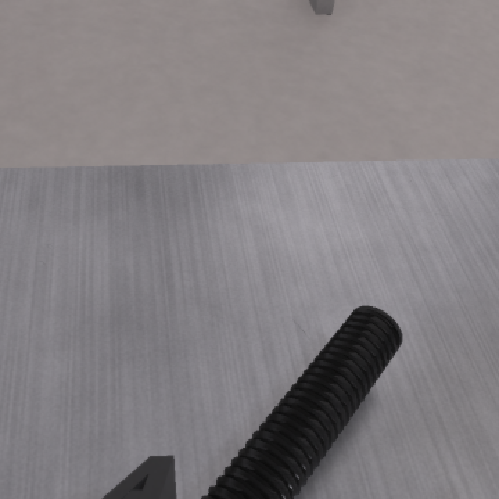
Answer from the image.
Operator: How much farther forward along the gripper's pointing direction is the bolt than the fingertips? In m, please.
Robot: 0.028
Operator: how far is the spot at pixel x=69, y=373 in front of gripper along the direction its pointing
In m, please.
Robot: 0.050
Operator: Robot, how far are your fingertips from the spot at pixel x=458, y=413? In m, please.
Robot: 0.063
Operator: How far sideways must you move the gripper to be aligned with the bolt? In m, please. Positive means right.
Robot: -0.016
